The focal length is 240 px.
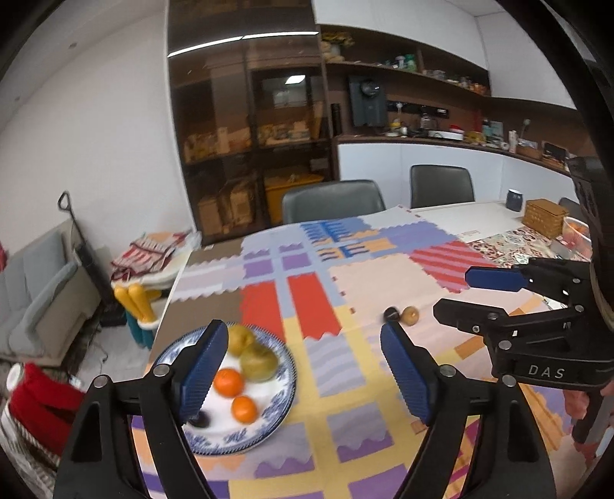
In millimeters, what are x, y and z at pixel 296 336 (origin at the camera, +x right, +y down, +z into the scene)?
(-11, 112, 340)

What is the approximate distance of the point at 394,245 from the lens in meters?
0.553

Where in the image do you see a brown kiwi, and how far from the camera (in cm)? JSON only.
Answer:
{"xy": [410, 314], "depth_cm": 31.9}

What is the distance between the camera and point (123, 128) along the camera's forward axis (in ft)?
3.465

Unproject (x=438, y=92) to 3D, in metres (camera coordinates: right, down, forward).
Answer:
(1.126, -1.421, 1.365)

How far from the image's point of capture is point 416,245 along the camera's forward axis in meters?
0.539

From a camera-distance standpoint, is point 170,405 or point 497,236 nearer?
point 170,405

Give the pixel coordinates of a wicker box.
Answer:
(545, 217)

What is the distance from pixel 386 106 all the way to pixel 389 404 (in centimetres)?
174.8

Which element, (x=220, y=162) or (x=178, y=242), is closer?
(x=220, y=162)

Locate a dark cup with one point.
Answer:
(514,199)

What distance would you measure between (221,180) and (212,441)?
1.274m

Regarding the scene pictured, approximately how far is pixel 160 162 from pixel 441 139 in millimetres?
1829

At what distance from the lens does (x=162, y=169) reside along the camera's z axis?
128.1 centimetres

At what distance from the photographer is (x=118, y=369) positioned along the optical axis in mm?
1035

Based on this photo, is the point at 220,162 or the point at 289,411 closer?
the point at 289,411

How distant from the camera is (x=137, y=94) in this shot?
0.977m

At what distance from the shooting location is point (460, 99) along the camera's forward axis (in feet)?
4.617

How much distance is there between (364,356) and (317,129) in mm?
1200

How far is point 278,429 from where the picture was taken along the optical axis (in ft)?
0.698
